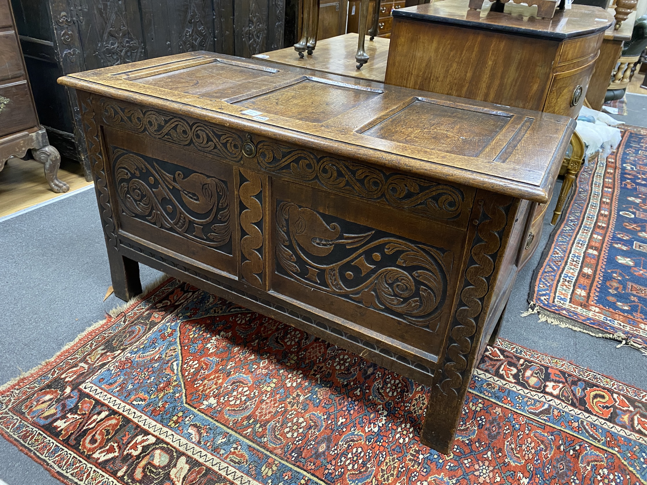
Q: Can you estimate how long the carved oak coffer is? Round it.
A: roughly 1.1 metres
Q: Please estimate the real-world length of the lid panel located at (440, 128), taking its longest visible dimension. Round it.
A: roughly 0.3 metres
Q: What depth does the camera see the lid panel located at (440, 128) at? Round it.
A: roughly 1.4 metres
